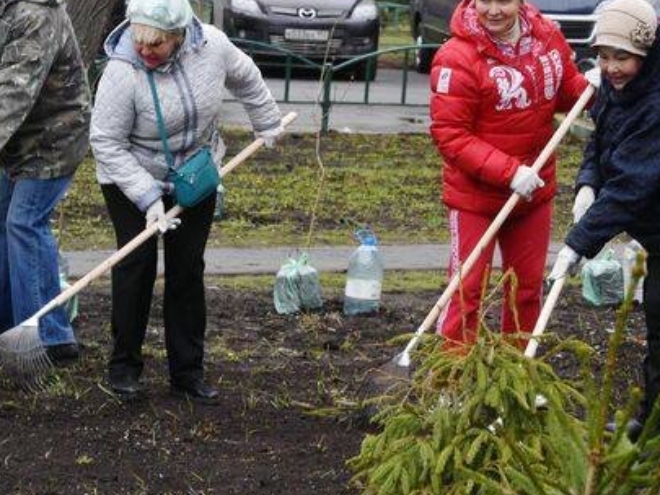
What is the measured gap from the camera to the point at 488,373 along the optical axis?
4901 millimetres

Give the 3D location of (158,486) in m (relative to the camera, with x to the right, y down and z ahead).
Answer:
(-0.57, 0.80, 6.23)

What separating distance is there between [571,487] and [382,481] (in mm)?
1971

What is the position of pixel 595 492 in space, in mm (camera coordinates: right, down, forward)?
(445, 411, 3091)

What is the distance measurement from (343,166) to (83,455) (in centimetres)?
833

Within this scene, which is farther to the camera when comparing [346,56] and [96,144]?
[346,56]

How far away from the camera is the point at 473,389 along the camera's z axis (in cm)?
492

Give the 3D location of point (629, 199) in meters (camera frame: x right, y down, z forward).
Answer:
(0.97, -0.16, 5.98)

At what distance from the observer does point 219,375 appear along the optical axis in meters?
7.80

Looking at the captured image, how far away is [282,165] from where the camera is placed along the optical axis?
48.0 ft

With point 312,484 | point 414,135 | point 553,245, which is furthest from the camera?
point 414,135

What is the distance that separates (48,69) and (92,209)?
4715 mm

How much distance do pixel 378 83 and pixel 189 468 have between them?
1676 centimetres

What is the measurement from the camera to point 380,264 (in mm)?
9054

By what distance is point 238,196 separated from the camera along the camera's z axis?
12.9 metres

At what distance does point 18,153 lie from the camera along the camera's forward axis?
7.60 metres

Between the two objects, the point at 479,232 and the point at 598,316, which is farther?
the point at 598,316

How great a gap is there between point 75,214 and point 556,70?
5.79m

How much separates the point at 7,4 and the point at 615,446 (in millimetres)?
4849

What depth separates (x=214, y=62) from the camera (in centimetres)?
702

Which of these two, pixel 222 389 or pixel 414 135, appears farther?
pixel 414 135

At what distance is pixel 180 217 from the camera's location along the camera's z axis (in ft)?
23.3

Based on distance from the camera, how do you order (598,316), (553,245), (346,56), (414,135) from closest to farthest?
(598,316), (553,245), (414,135), (346,56)
